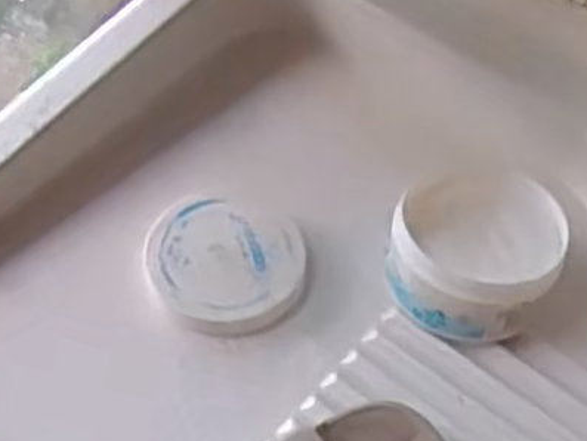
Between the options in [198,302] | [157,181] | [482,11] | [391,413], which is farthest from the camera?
[482,11]

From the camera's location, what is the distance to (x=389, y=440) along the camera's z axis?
0.52 m

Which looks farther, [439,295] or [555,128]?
[555,128]

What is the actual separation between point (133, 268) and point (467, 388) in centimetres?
20.4

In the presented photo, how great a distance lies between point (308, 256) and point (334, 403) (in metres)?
0.09

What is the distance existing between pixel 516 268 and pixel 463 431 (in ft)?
0.31

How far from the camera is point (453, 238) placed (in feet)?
1.88

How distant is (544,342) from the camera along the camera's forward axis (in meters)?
0.60

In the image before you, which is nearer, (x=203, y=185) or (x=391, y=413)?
(x=391, y=413)

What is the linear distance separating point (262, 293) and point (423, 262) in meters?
0.09

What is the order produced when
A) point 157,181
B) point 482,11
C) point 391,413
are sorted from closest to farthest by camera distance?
1. point 391,413
2. point 157,181
3. point 482,11

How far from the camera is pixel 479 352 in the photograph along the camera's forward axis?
0.58m

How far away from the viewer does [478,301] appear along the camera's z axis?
0.56 meters

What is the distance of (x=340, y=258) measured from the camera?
0.60 metres

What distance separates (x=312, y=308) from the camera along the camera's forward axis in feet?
1.93

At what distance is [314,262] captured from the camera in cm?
60.2

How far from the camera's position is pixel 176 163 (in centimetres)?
64.9

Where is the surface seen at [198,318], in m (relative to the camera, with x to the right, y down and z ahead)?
(-0.054, 0.056, 0.574)

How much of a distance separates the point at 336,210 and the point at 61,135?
0.18 m

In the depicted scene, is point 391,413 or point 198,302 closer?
point 391,413

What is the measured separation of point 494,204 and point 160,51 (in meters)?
0.24

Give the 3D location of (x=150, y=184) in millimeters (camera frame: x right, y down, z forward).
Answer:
(-90, -23, 635)

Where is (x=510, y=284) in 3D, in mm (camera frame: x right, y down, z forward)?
(118, 35, 560)
